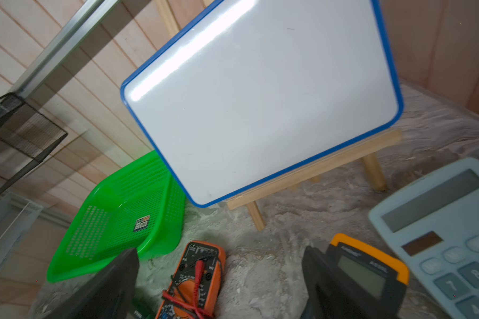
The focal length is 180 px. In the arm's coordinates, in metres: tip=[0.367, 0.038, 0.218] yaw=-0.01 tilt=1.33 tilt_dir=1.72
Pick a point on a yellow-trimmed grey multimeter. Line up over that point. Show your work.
Yellow-trimmed grey multimeter: at (380, 273)
Where the gripper would land: (315, 317)
Gap right in the picture: about 0.081 m
Gap up in the picture: about 0.026 m
Picture right, in the arm's axes = (cos(yaw), sin(yaw)) = (cos(-0.01), sin(-0.01)) = (1.000, -0.010)
Picture up, in the arm's axes = (-sin(yaw), cos(yaw)) = (0.010, 1.000)
Move = gap right * picture right + gap up * picture up = 0.081 * (1.000, -0.010) + 0.026 * (0.010, 1.000) = (0.081, 0.025) m
Target = tip + move = (0.367, 0.038) + (0.081, 0.025) = (0.448, 0.063) m
Distance to move = sqrt(0.081^2 + 0.025^2) = 0.085 m
Lined up to begin with (within 0.02 m)? 0.085 >= 0.02, so no
